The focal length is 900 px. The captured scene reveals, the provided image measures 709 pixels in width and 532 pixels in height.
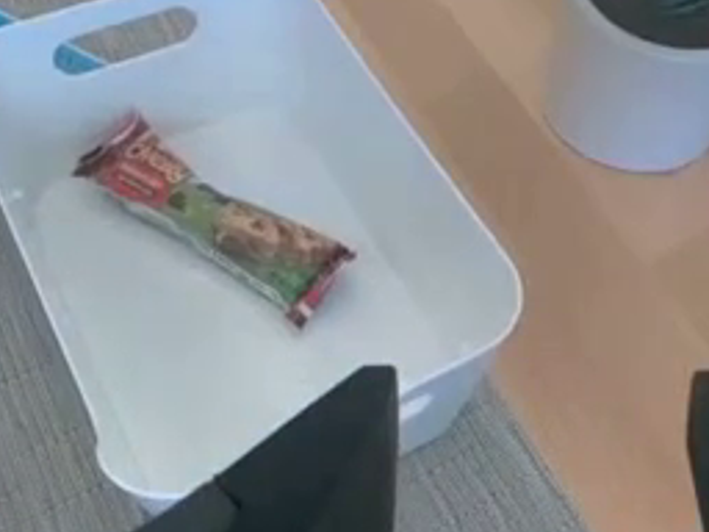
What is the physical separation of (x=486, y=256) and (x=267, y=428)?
0.352 feet

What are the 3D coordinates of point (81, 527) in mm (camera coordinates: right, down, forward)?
(-94, 91, 322)

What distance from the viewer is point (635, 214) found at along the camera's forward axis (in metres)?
0.40

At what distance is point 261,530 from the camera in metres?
0.07

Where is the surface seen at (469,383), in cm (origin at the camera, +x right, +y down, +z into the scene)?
(3.9, 3.9, 29.4)

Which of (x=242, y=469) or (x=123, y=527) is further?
(x=123, y=527)

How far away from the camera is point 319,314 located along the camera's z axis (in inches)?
14.44

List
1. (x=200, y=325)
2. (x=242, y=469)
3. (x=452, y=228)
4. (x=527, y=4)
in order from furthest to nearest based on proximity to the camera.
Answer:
1. (x=527, y=4)
2. (x=200, y=325)
3. (x=452, y=228)
4. (x=242, y=469)

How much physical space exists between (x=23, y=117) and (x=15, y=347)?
0.289ft

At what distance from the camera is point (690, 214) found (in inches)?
15.94

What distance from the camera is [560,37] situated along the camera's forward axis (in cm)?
40.3

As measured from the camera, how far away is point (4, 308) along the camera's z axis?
37.1 centimetres

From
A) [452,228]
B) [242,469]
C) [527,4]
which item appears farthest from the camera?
[527,4]

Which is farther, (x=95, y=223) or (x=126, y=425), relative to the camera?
(x=95, y=223)

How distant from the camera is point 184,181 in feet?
1.23

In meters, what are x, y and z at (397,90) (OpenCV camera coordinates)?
(0.022, -0.087, 0.444)

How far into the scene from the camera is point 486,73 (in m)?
0.45

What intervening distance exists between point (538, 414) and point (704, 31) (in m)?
0.18

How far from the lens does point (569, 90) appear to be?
0.41 m

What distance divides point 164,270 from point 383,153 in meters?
0.10

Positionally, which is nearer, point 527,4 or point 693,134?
point 693,134

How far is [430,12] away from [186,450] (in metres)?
0.26

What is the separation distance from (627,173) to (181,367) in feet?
0.73
